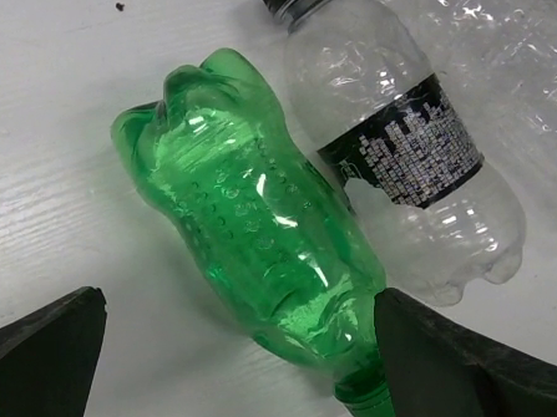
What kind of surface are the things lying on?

They are lying on a pale, whitish-grey flat surface with faint streaks.

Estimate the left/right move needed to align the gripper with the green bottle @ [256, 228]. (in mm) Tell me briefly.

5 millimeters to the right, roughly.

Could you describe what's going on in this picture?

A translucent green plastic bottle lies on its side between two dark gripper fingers. Next to it is a clear plastic bottle with a torn black label, and more clear plastic shows in the upper right corner. They all rest on a pale surface.

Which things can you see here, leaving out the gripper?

A green bottle, a clear bottle with a black label, and more clear plastic

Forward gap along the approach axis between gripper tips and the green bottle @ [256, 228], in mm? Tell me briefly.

I'd say 32 millimeters.

